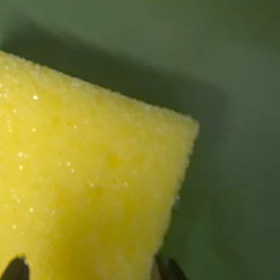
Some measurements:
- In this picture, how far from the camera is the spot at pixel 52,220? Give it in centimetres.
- The spot at pixel 52,220 has a depth from the camera of 11.3 centimetres.
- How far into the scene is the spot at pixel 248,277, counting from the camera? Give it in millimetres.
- The spot at pixel 248,277 has a depth from the camera of 128 millimetres.
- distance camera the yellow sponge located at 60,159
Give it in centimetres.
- The distance between the lens and the yellow sponge located at 60,159 is 11.1 centimetres.
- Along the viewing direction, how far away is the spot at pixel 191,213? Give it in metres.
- The spot at pixel 191,213 has a depth from the camera of 0.127 metres.
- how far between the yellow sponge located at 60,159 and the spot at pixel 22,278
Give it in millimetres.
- As the crow flies, the yellow sponge located at 60,159 to the spot at pixel 22,278 is 31 millimetres.
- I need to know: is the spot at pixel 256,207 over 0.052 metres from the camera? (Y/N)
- Y.
